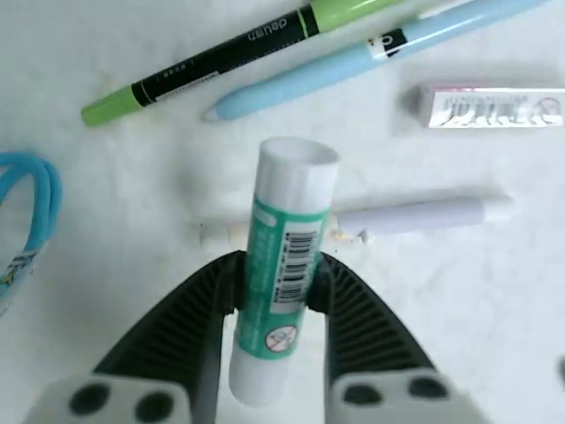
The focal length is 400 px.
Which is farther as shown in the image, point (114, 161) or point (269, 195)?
point (114, 161)

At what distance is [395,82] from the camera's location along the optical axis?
17.1 cm

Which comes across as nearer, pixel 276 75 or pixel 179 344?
pixel 179 344

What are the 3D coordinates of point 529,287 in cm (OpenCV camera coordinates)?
(12.7, 4.0, 21.4)

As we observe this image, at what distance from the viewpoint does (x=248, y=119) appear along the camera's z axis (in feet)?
0.585

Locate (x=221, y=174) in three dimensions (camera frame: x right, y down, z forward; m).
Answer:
(-0.034, -0.018, 0.189)

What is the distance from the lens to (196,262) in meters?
0.209

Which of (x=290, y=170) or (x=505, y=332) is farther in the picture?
(x=505, y=332)

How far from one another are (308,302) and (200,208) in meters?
0.090

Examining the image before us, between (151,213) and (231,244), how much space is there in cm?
4.2

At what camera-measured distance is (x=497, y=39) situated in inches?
6.47

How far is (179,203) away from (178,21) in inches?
3.18

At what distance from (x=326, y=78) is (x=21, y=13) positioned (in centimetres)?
12.8

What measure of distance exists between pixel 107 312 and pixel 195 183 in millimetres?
95

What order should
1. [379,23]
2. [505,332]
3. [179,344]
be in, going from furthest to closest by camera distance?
[505,332], [379,23], [179,344]

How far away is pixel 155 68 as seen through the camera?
17.0 cm

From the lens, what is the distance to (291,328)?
0.131m

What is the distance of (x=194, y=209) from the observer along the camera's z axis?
19.7 cm

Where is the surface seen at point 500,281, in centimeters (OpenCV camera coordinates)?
(11.1, 3.7, 21.2)

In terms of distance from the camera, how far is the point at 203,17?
0.532 feet

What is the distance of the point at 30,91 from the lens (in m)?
0.174

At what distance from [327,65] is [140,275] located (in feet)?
0.466

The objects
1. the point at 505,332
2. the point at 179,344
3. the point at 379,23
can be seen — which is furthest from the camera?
the point at 505,332
